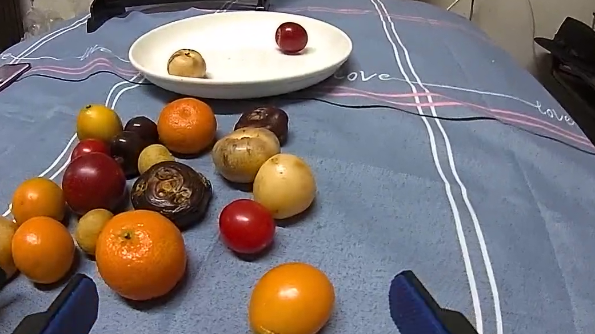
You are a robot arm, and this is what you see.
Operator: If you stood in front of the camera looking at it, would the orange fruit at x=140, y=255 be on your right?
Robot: yes
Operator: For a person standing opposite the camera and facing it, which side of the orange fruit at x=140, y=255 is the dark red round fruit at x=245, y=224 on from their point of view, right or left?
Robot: left
